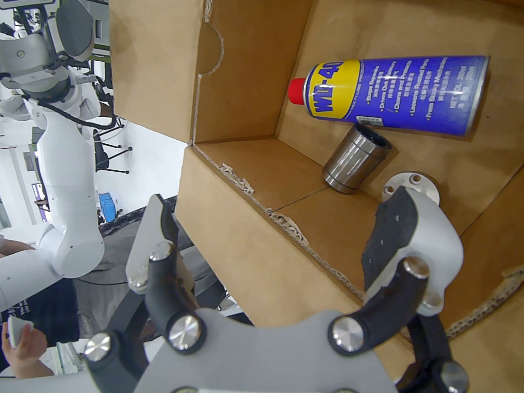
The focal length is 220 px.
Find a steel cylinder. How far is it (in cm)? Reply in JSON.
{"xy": [355, 160], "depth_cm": 24.2}
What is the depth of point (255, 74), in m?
0.28
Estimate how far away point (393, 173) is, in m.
0.26
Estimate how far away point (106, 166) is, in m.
3.23
